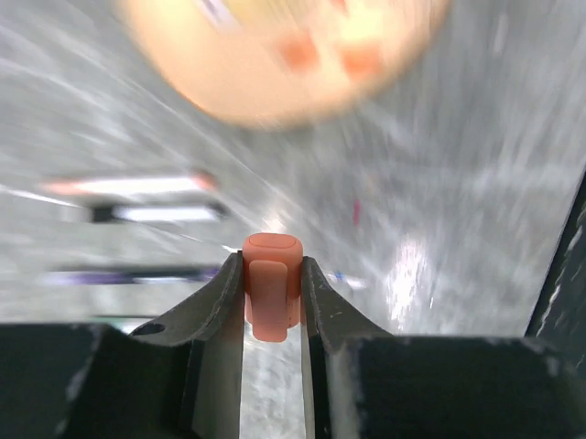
Operator: What's the z-distance of the spot at pixel [396, 221] from the camera?
A: 102.8 centimetres
B: 49.4 centimetres
C: 11.4 centimetres
D: 23.8 centimetres
Robot: D: 23.8 centimetres
Operator: Give the depth of the spot at pixel [210, 194] relative to the camera.
A: 49.4 centimetres
B: 25.2 centimetres
Robot: B: 25.2 centimetres
Operator: Depth-wise, the spot at pixel [213, 382] or the spot at pixel [537, 278]: which comes first?
A: the spot at pixel [537, 278]
B: the spot at pixel [213, 382]
Robot: B: the spot at pixel [213, 382]
Operator: For this image, determine the depth of the spot at pixel [104, 76].
A: 4.9 centimetres
B: 25.0 centimetres
C: 8.4 centimetres
D: 14.5 centimetres
Robot: B: 25.0 centimetres
Operator: I need the actual distance from the spot at pixel [104, 76] to the spot at pixel [396, 221], not the on-screen one.
A: 49.4 centimetres
B: 10.4 centimetres
C: 4.8 centimetres
D: 22.7 centimetres
Robot: D: 22.7 centimetres
Operator: I'd like to know the distance between the spot at pixel [537, 278] and the spot at pixel [210, 194].
A: 22.5 centimetres
B: 14.3 centimetres
Robot: A: 22.5 centimetres
Operator: Going by depth from the camera, is the spot at pixel [481, 177] the nearer one relative to the spot at pixel [242, 251]?
A: No
B: Yes
Robot: A: No
